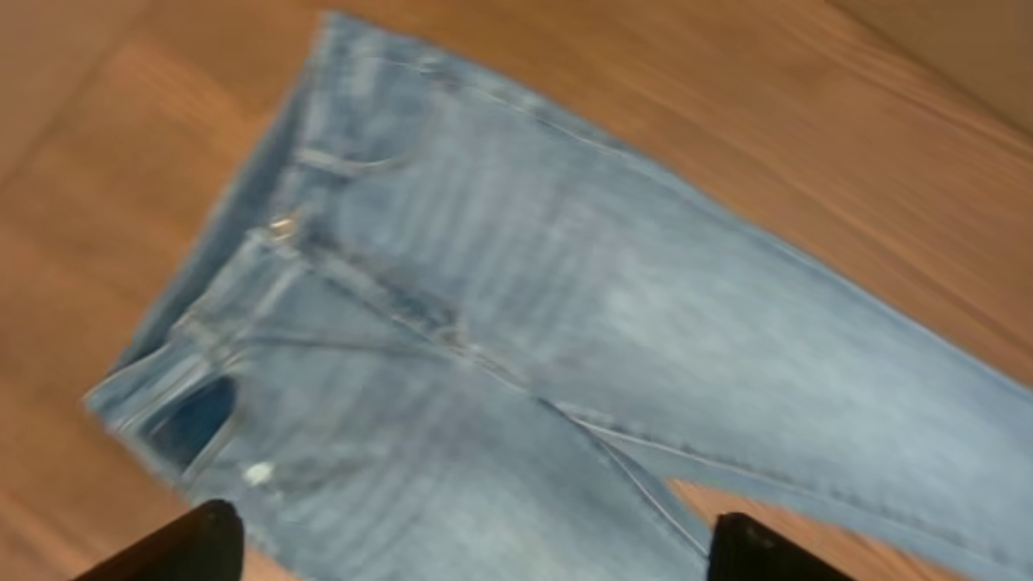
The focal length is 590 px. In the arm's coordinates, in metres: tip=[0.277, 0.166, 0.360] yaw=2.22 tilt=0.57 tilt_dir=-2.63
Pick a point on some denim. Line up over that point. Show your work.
Denim: pixel (475, 334)
Going straight down, the gripper lands at: (435, 420)
Error right in the image ≈ 0.030 m
Error up in the image ≈ 0.069 m
Image right, in the arm's axes = (cos(yaw), sin(yaw)) = (cos(2.22), sin(2.22)) = (-0.605, 0.797)
Image up, in the arm's axes = (-sin(yaw), cos(yaw)) = (-0.797, -0.605)
Move = error right * image right + error up * image up = 0.030 * (-0.605, 0.797) + 0.069 * (-0.797, -0.605) = (-0.073, -0.018) m
New position = tip + move = (0.277, 0.166) + (-0.073, -0.018) = (0.204, 0.148) m
Length of the move = sqrt((-0.073)^2 + (-0.018)^2) = 0.075 m
Lined up already (within 0.02 m)? 0.075 >= 0.02, so no
